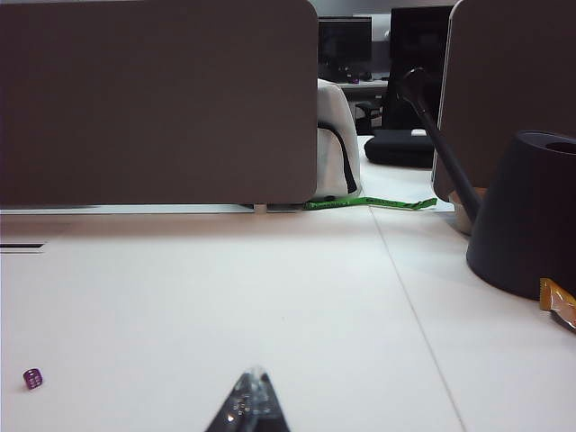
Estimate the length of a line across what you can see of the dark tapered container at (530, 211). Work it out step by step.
Actual size ≈ 19.0 cm
Edges: (521, 132), (521, 296)
Apparent size = 296 − 132 = 164 px
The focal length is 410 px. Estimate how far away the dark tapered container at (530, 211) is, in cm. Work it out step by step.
Distance from the camera = focal length × actual size / apparent size = 410 × 19.0 / 164 = 47.5 cm
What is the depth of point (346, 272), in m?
0.53
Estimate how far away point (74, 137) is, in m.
0.68
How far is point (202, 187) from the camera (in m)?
0.71
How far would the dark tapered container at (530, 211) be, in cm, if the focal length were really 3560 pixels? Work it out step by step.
Distance from the camera = focal length × actual size / apparent size = 3560 × 19.0 / 164 = 412.4 cm
